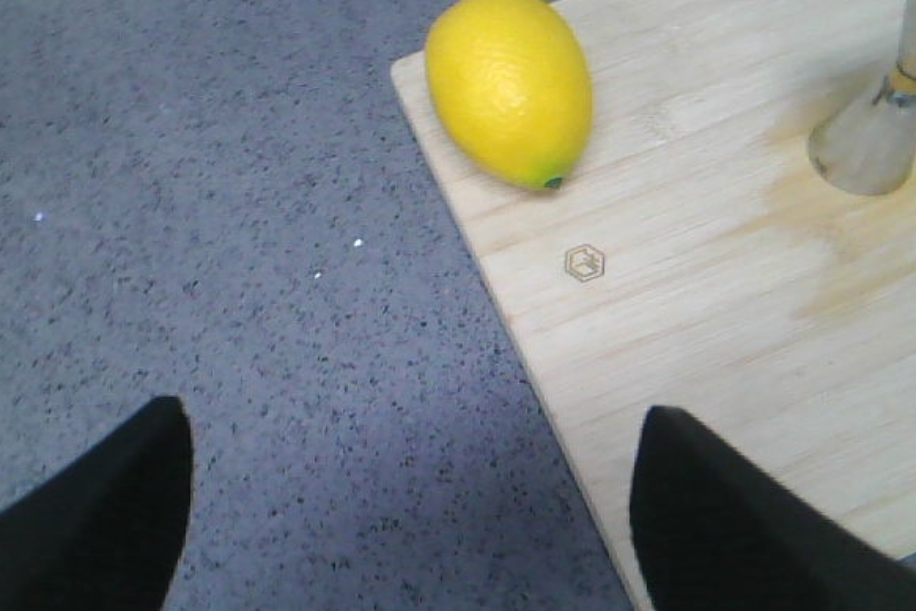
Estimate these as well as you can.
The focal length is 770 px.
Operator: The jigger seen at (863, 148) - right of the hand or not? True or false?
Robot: True.
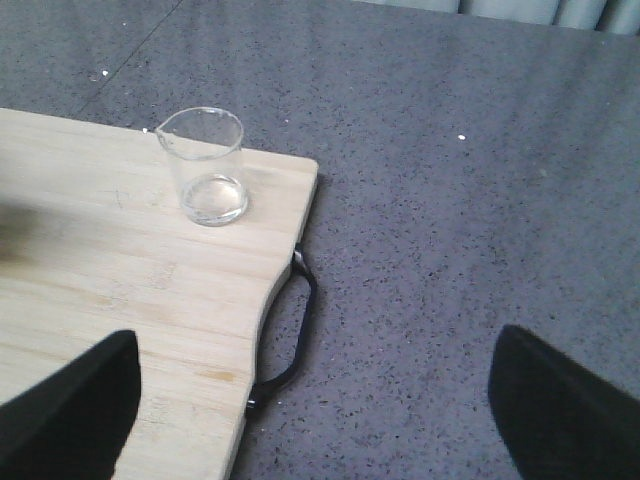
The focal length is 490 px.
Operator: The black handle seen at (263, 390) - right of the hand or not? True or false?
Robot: False.
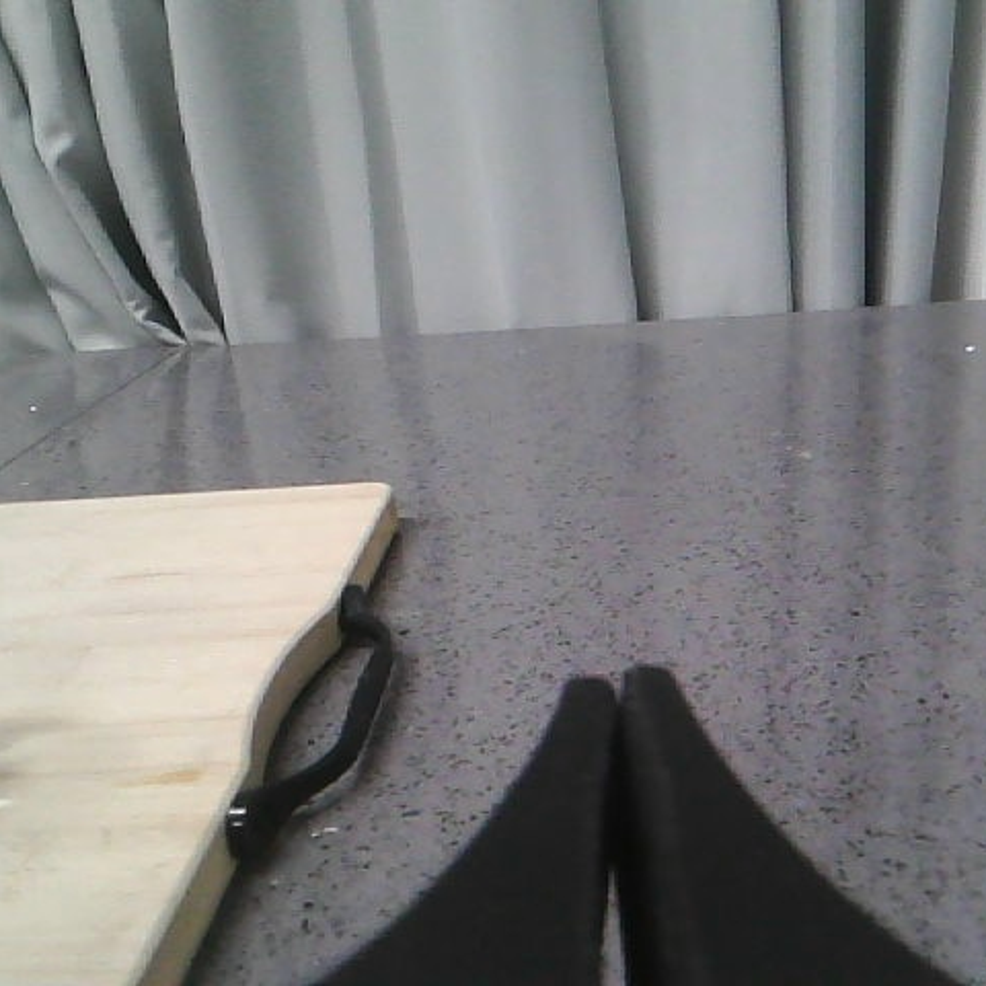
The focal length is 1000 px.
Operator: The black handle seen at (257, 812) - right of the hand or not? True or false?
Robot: False.
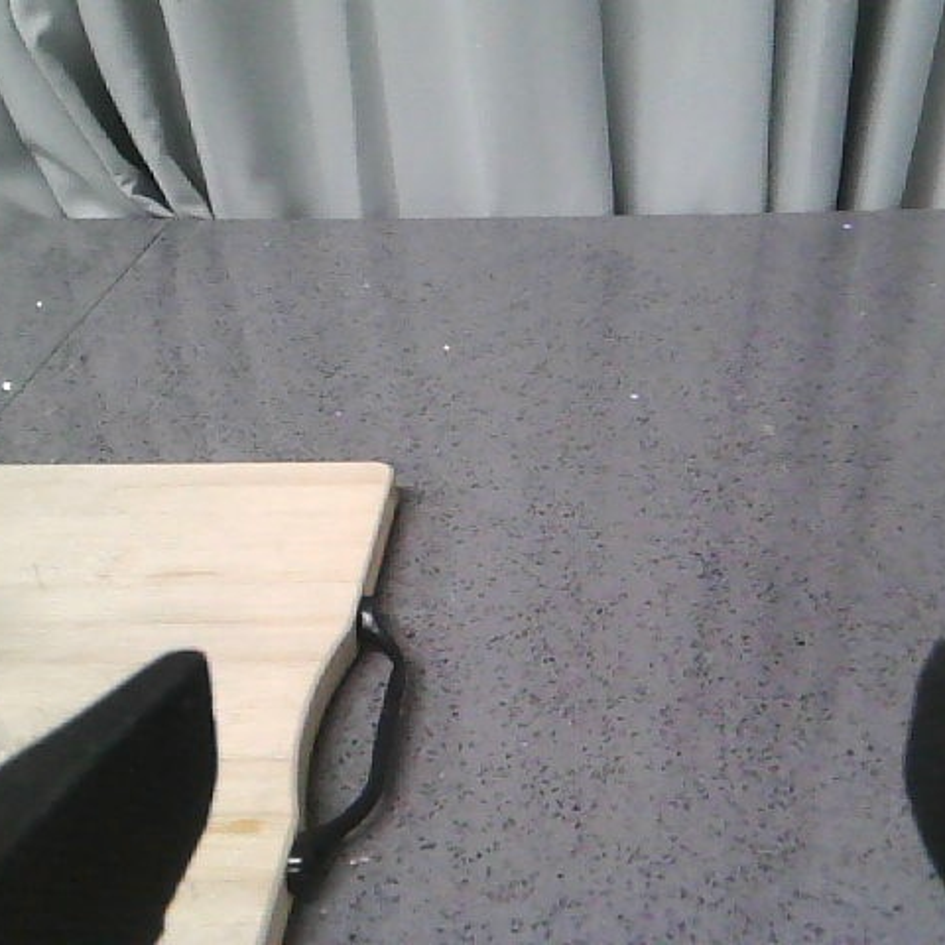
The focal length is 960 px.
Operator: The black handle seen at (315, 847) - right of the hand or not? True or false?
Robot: False.
